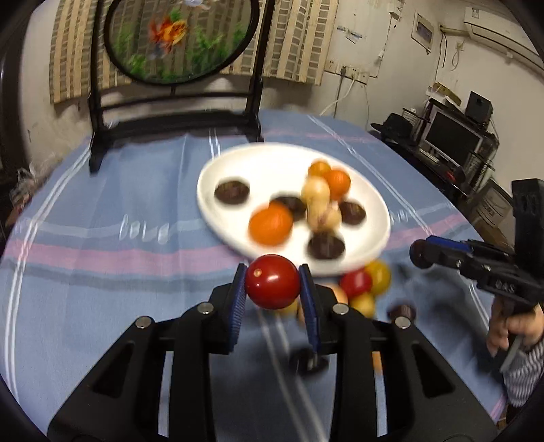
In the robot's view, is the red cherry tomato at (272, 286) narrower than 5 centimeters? Yes
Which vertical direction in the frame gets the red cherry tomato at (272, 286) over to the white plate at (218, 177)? Up
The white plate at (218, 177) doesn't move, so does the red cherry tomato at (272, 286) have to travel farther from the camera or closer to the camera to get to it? Farther
